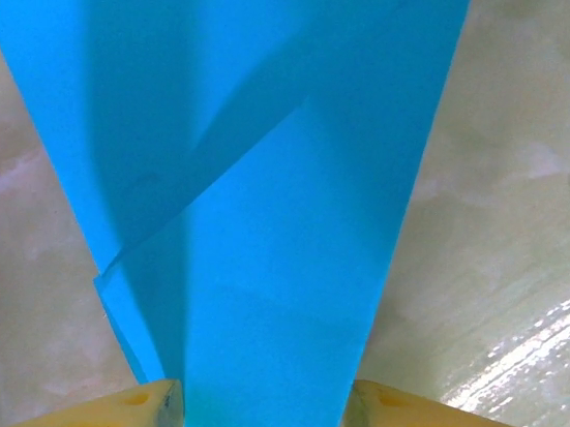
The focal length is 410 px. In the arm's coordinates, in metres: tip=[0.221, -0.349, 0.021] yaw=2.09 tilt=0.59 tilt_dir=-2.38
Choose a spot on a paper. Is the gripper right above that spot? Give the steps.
Paper: pixel (265, 93)
Where the gripper would land: (262, 374)
Error right in the image ≈ 0.000 m
Error up in the image ≈ 0.069 m
Image right, in the arm's axes = (cos(yaw), sin(yaw)) = (cos(2.09), sin(2.09)) = (-0.496, 0.868)
Image up, in the arm's axes = (-sin(yaw), cos(yaw)) = (-0.868, -0.496)
Move = error right * image right + error up * image up = 0.000 * (-0.496, 0.868) + 0.069 * (-0.868, -0.496) = (-0.060, -0.034) m
New position = tip + move = (0.221, -0.349) + (-0.060, -0.034) = (0.161, -0.383) m
Distance to move = sqrt((-0.060)^2 + (-0.034)^2) = 0.069 m
Lined up (within 0.02 m)? 0.069 >= 0.02, so no
